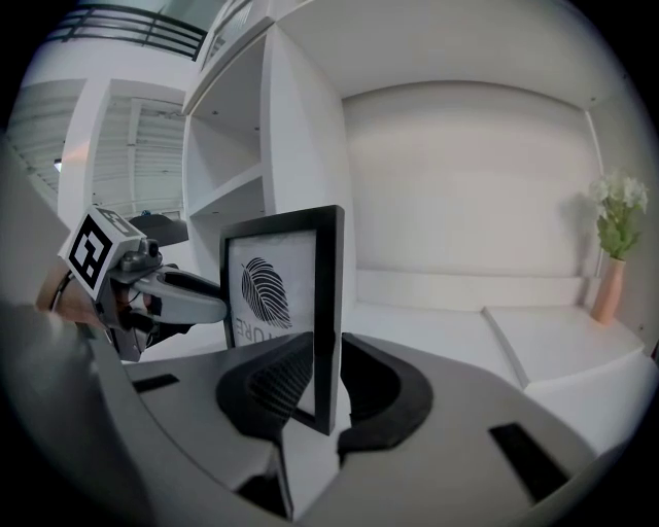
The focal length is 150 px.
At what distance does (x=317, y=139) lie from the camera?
195mm

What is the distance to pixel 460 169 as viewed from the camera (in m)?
0.226

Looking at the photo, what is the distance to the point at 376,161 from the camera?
0.301m

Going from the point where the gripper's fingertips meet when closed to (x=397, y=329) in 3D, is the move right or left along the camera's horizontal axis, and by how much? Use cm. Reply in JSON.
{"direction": "right", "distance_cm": 13.5}

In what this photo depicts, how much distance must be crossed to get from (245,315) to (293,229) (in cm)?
10.0

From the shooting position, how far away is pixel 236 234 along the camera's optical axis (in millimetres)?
141

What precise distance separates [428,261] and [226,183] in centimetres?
38.4

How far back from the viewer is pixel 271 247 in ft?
0.409

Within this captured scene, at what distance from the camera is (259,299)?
0.133 metres

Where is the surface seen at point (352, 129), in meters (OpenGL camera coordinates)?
(0.059, 0.309, -0.302)

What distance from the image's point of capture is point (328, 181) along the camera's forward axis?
23.1cm

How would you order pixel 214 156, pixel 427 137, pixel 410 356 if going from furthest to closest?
pixel 214 156 → pixel 427 137 → pixel 410 356

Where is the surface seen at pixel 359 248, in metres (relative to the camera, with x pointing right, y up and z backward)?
(0.076, 0.028, -0.365)

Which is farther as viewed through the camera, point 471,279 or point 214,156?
point 214,156

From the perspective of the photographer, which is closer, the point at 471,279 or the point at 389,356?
the point at 389,356

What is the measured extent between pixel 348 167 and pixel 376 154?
0.068m

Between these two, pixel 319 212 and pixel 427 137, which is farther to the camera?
pixel 427 137

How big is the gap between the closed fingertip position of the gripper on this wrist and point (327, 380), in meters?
0.046

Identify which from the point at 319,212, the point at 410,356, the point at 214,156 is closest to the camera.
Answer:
the point at 410,356

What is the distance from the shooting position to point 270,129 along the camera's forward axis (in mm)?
119

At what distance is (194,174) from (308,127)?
0.276m

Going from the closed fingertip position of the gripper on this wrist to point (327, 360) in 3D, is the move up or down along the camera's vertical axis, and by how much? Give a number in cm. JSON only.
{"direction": "down", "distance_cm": 2.4}

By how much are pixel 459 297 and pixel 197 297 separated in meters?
0.428

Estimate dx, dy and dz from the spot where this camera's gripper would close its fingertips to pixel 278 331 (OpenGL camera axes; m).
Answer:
(-0.036, -0.009, -0.018)

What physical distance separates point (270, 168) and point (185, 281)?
176 mm

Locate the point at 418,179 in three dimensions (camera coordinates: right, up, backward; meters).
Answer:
(0.186, 0.165, -0.272)

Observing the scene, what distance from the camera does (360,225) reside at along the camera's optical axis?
352mm
